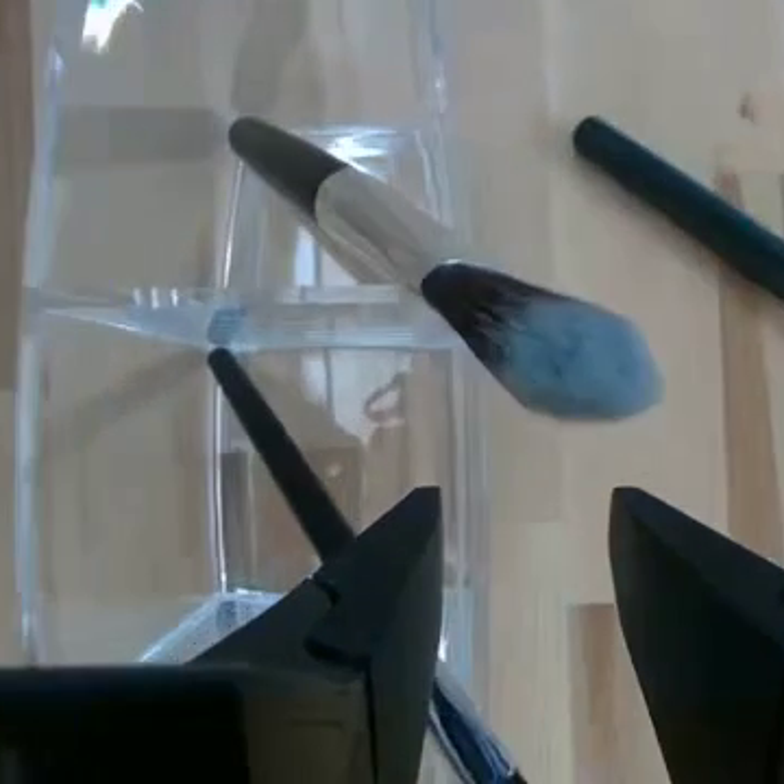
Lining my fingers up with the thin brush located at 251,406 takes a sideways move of 0.067 metres to the left.
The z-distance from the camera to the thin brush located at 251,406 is 0.184 metres.
